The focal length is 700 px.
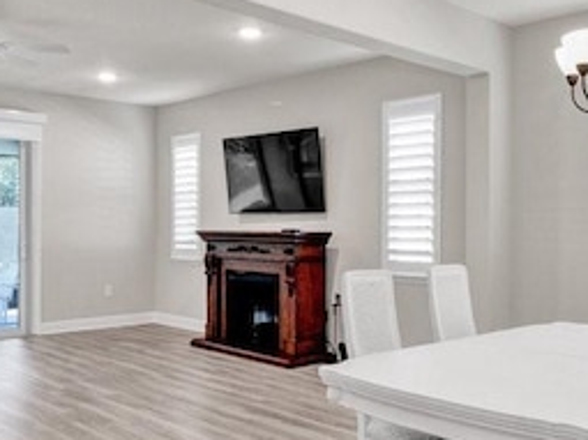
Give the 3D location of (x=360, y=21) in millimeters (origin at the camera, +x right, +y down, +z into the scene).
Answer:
(388, -1128, 4001)

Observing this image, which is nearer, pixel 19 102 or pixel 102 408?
pixel 102 408

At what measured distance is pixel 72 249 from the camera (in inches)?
315

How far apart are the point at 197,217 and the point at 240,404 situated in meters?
3.58

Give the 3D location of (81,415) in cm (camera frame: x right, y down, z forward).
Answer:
(-136, 127, 453)

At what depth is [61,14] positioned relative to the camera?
5.02 metres

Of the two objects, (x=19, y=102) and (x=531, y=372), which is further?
(x=19, y=102)

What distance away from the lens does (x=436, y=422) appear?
2.13 m

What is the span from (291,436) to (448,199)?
2417 mm

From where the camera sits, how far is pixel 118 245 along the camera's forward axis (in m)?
8.40

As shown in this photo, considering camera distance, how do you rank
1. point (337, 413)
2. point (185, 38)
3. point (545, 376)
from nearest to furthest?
1. point (545, 376)
2. point (337, 413)
3. point (185, 38)

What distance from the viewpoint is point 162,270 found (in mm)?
8581

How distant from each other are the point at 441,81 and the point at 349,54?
851 mm

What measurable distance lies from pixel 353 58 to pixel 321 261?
1849 mm

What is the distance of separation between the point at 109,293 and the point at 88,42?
3.51m

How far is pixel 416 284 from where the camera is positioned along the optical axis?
18.9 feet

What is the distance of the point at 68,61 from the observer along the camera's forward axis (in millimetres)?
6330

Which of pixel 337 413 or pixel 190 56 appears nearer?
pixel 337 413

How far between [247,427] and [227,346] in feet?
8.38

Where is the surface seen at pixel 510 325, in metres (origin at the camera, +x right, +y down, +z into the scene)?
(1.57, 0.77, 4.98)

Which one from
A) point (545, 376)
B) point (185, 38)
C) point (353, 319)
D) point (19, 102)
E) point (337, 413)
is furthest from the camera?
point (19, 102)

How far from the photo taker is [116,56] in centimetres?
615

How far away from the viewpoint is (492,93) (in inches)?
194
